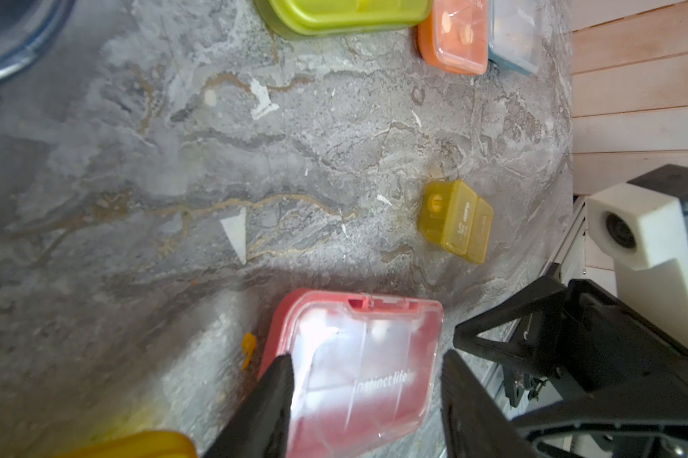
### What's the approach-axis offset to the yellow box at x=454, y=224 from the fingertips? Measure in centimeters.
9.3 cm.

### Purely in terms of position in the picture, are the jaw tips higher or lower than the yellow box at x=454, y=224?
Lower.

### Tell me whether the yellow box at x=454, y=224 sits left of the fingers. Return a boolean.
False

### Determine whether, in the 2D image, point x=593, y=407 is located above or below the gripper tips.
Below.

